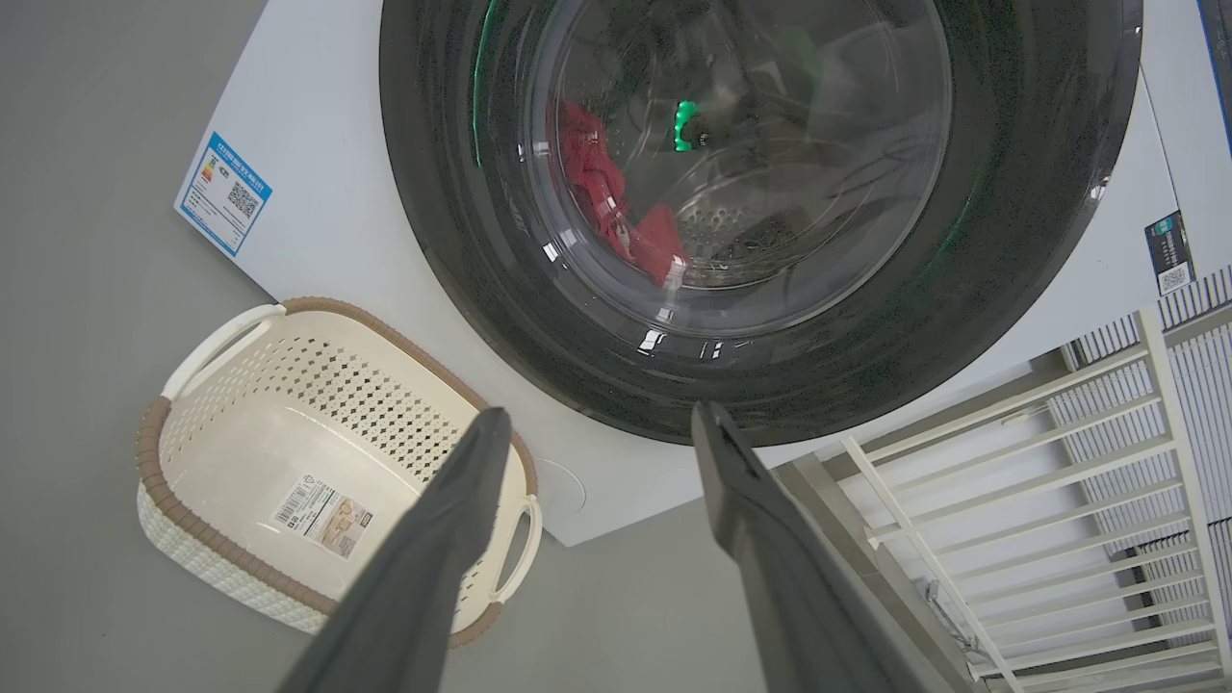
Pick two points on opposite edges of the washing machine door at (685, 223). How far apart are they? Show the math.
Physical size ≈ 45.4 cm
Edge pixels: (411, 223), (1088, 223)
Apparent size = 1088 - 411 = 677 px
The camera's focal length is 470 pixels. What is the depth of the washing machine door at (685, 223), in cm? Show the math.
Depth = focal length · physical size / apparent size = 470 · 45.4 / 677 = 31.5 cm
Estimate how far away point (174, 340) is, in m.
0.396
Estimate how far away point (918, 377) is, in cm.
34.8
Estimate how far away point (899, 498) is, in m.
1.516
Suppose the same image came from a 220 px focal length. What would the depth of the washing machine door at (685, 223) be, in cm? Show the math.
Depth = focal length · physical size / apparent size = 220 · 45.4 / 677 = 14.8 cm
